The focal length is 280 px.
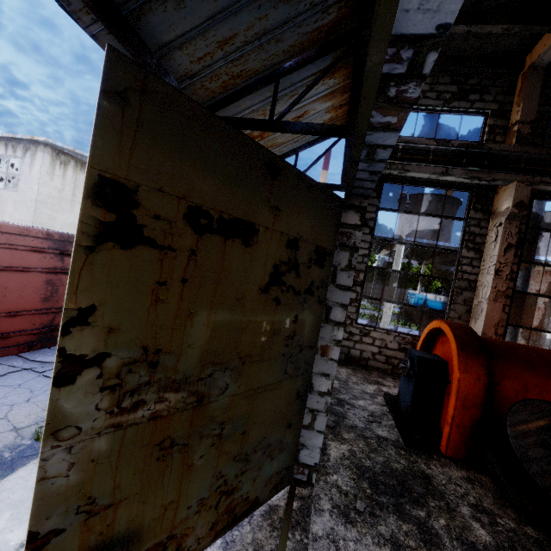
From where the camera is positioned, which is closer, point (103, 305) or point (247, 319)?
point (103, 305)

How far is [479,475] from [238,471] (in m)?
4.46

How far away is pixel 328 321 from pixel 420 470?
3.20m

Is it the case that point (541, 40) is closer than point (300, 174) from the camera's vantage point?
No

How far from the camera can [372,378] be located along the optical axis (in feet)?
27.8

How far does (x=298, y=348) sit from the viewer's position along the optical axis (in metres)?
3.33

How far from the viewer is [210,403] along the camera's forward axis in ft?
8.00

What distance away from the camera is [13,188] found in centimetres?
3681

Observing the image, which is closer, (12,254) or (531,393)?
(531,393)

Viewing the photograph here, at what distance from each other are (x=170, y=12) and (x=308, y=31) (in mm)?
1068

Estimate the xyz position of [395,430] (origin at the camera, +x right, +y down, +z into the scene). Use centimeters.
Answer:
(247, 318, 567)

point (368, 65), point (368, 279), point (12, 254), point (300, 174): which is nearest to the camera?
point (368, 65)

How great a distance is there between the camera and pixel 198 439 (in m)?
2.40

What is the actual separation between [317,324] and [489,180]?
8112 mm

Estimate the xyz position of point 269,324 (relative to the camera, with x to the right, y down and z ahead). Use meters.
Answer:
(-0.07, 0.51, 2.86)

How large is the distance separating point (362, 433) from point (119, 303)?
17.4ft

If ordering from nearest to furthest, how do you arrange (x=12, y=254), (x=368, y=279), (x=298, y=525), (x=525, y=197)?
(x=298, y=525) → (x=12, y=254) → (x=525, y=197) → (x=368, y=279)

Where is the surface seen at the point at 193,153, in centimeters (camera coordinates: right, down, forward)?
(-59, -87, 197)

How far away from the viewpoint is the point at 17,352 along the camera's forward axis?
21.8ft

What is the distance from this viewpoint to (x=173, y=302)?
2.03 m

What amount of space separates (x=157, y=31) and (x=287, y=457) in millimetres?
4371

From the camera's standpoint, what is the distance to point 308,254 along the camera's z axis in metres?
3.20

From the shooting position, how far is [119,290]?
1.74 metres
